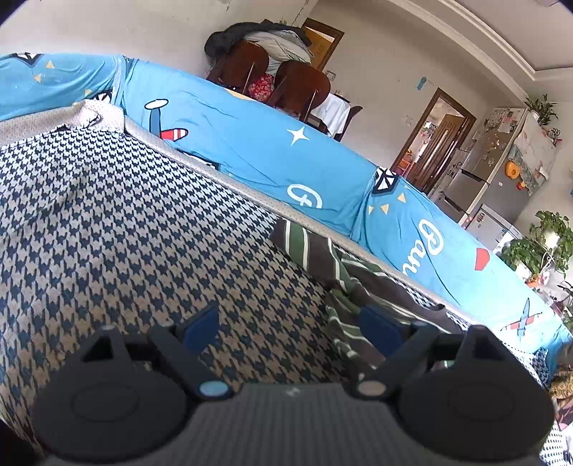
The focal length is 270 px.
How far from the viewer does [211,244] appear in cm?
36.4

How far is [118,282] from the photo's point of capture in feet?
0.776

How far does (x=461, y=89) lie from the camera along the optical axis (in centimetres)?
315.5

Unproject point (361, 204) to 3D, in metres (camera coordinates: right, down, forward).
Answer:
(0.144, -0.089, 0.536)

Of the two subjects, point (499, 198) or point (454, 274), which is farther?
point (499, 198)

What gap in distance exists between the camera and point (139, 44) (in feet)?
2.679

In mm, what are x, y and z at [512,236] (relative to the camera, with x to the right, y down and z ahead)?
(1672, -87, 1513)

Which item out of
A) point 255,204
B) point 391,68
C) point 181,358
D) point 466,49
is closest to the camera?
point 181,358

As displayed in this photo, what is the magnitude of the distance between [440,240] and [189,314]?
0.539 m

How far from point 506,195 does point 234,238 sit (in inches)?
103.56

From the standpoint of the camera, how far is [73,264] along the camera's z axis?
0.706 ft

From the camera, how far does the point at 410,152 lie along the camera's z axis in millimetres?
4143

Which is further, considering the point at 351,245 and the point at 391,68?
the point at 391,68

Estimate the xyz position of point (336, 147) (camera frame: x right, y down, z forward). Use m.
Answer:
(0.093, -0.212, 0.532)

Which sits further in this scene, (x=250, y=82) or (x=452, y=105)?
(x=452, y=105)

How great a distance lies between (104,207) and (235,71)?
154.8cm

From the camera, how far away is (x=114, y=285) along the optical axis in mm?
230

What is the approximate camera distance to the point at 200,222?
38.9 centimetres

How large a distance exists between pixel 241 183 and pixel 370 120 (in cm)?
392.5

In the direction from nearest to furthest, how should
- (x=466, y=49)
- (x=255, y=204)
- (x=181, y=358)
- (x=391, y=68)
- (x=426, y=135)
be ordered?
1. (x=181, y=358)
2. (x=255, y=204)
3. (x=466, y=49)
4. (x=391, y=68)
5. (x=426, y=135)

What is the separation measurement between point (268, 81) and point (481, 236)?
203.4 centimetres

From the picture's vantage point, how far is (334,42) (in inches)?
129.68

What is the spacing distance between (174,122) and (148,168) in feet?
0.570
